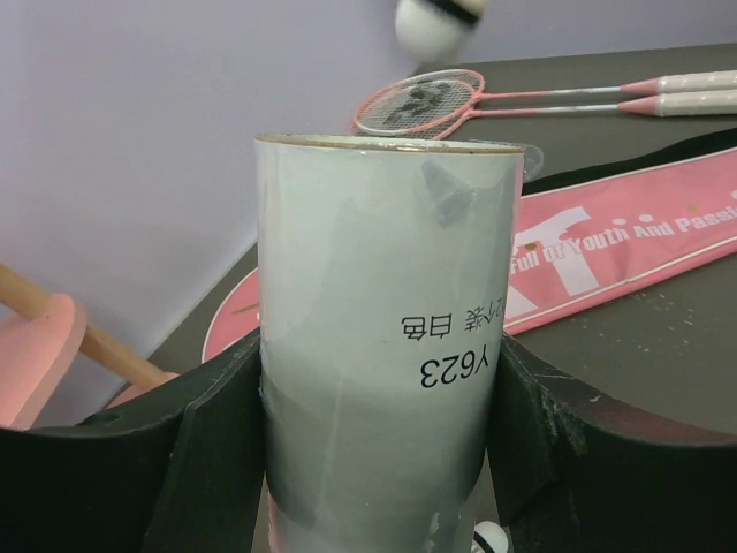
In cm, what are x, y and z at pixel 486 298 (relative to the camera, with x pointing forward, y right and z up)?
(9.1, 2.3, -0.4)

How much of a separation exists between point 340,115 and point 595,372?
0.65m

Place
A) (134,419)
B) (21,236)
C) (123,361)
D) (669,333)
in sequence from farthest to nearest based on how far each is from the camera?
(21,236), (123,361), (669,333), (134,419)

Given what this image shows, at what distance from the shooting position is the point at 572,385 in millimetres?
93

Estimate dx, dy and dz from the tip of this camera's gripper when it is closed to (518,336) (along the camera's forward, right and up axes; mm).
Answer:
(274, 135, -37)

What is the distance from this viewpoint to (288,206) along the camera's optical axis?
0.08m

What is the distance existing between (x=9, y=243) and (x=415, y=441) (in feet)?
2.11

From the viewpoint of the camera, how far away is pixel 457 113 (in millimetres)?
694

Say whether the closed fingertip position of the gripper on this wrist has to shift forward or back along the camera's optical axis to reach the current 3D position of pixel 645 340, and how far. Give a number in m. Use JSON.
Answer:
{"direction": "forward", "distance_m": 0.223}

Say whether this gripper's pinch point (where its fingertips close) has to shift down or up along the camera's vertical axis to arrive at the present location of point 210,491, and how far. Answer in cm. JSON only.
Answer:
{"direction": "down", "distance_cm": 2.2}

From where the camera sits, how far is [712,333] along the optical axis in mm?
353

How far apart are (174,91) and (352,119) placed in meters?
0.32

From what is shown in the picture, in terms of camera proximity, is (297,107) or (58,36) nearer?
(58,36)

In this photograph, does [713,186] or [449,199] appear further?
[713,186]

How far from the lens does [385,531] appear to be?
0.10 meters

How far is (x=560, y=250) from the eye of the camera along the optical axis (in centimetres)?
44.0

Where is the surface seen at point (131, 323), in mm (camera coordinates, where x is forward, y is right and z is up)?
(667, -362, -68)

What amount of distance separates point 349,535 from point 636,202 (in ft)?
1.50

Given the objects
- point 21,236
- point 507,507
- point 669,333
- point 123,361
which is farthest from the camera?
point 21,236

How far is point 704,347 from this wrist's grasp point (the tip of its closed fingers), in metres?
0.33

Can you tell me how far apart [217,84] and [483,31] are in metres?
0.49

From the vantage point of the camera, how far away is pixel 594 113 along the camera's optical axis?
1.907ft

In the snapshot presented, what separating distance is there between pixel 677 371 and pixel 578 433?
348 millimetres

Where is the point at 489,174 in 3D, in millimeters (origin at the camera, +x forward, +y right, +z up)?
(79, 20, 18)

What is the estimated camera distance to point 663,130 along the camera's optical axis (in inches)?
20.11

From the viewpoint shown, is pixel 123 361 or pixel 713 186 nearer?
pixel 713 186

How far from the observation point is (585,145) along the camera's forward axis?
550mm
